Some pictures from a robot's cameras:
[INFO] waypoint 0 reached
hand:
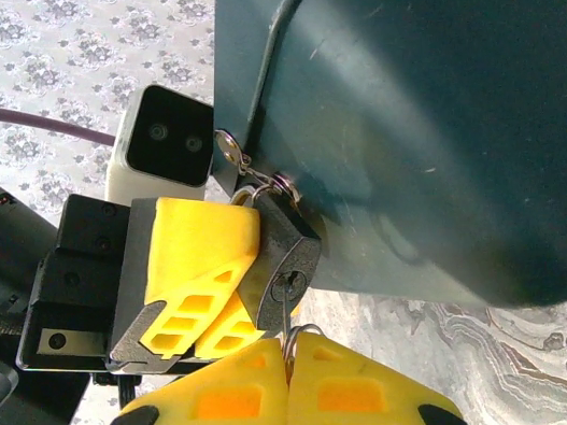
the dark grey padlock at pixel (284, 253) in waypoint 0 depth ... 11.4 cm
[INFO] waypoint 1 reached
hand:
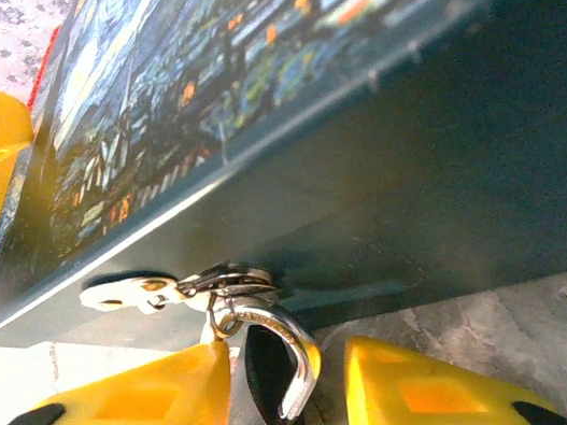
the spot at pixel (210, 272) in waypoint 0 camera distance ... 12.2 cm
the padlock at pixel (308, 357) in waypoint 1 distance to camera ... 8.9 cm
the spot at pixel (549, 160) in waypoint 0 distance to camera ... 6.1 cm
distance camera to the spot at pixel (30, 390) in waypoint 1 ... 29.9 cm
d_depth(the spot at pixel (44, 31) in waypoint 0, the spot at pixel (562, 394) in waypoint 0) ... 48.9 cm
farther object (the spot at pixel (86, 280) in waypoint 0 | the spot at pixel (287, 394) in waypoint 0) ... the spot at pixel (86, 280) in waypoint 0
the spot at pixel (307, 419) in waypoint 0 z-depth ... 6.1 cm
